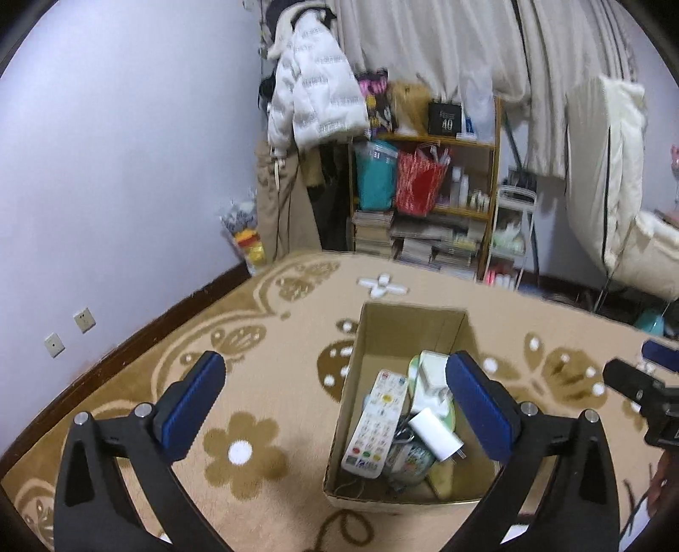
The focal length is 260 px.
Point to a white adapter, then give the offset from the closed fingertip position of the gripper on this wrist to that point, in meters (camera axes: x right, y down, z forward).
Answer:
(432, 374), offset (0.130, 0.095, 0.187)

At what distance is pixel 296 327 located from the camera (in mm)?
462

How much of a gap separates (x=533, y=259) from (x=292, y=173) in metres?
1.388

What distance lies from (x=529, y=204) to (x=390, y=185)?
632mm

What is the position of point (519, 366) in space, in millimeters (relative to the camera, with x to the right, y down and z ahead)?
(308, 150, 342)

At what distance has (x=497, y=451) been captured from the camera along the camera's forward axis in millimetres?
56

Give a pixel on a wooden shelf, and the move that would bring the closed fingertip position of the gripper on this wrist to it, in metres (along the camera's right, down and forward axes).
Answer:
[445,204], offset (0.512, -0.375, 0.986)

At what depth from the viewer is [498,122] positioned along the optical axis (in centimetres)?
79.0

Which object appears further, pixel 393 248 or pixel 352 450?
pixel 393 248

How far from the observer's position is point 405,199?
105.7cm

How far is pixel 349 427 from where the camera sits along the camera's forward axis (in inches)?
10.92

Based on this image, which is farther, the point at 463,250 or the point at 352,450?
the point at 463,250

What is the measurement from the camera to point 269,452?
0.855 ft

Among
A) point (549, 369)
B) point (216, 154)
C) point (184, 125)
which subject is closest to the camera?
point (549, 369)

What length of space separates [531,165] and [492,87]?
416mm

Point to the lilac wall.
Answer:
(106, 170)

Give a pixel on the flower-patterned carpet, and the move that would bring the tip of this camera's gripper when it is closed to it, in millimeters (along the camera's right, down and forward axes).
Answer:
(254, 450), offset (-100, 179, 130)

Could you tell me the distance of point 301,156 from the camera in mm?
1147

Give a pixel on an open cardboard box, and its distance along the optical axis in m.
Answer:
(405, 329), 0.354 m

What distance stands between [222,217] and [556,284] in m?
1.898

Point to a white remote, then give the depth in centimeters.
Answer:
(375, 425), 25.2 centimeters

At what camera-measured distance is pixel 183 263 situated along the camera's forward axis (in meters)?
1.124

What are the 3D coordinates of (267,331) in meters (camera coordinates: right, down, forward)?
(-0.122, 0.097, 0.455)
